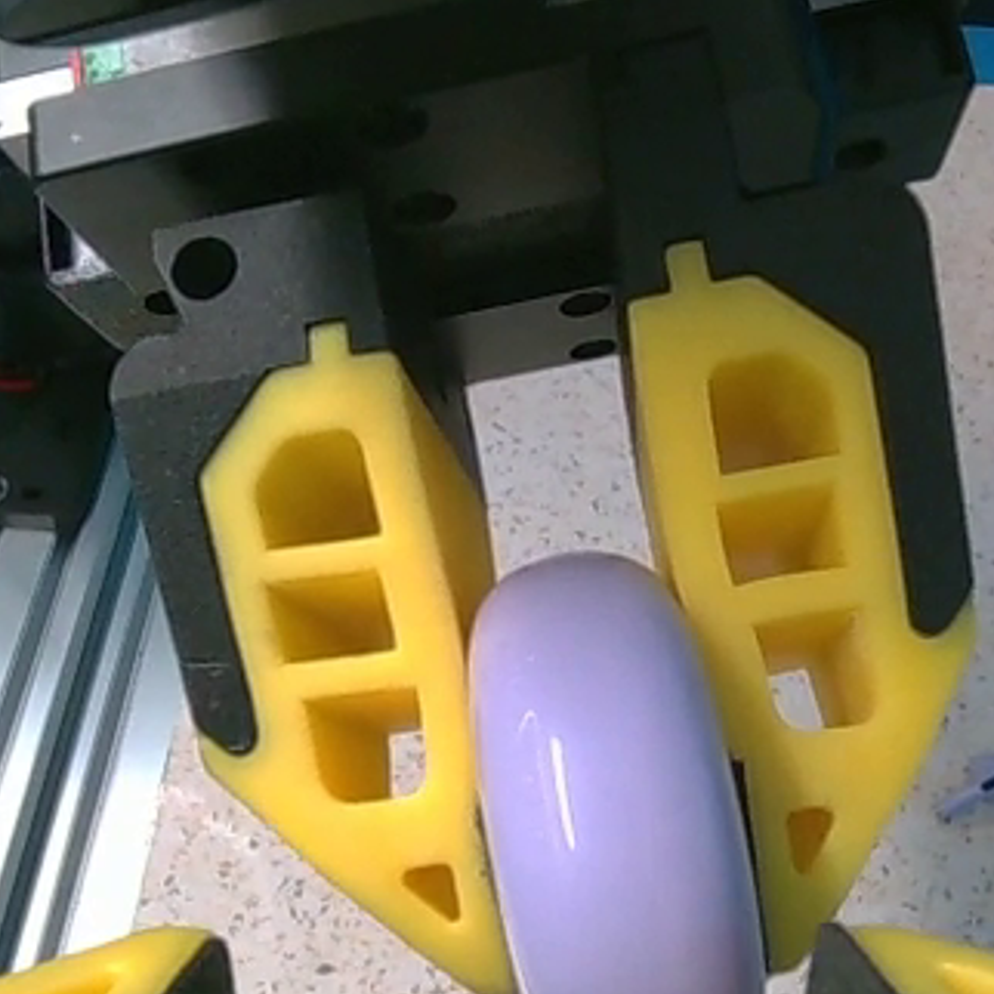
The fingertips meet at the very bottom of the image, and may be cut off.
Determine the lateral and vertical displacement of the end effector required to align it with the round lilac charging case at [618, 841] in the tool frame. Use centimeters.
0.7 cm right and 1.4 cm up, roughly.
